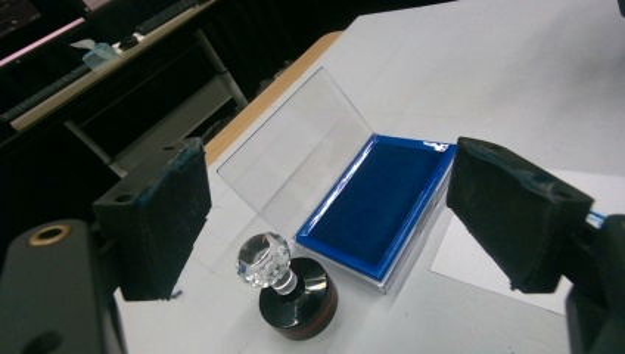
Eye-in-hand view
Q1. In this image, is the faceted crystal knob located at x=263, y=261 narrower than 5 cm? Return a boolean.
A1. true

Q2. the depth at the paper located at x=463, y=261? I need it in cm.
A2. 21.1

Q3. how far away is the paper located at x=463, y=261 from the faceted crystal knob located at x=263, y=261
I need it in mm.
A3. 131

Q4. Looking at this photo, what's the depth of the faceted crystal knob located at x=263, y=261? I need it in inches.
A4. 7.3

